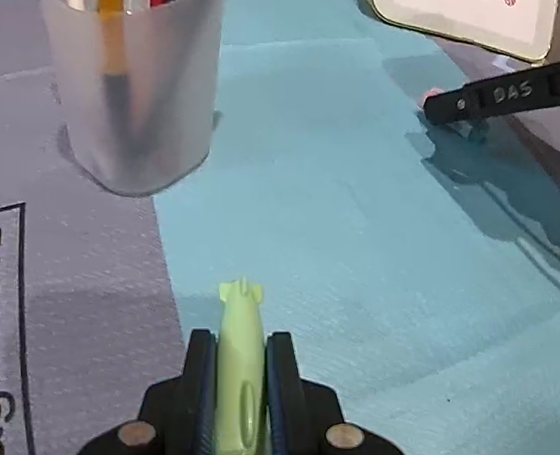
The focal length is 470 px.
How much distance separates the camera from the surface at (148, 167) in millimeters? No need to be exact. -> Around 202 mm.
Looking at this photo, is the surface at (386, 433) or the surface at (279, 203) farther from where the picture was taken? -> The surface at (279, 203).
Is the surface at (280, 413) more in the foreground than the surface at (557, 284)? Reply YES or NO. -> YES.
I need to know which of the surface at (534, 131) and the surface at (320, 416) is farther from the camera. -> The surface at (534, 131).
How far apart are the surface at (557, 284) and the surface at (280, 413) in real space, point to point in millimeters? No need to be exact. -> Around 201 mm.
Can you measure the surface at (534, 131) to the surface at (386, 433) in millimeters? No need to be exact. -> Around 265 mm.
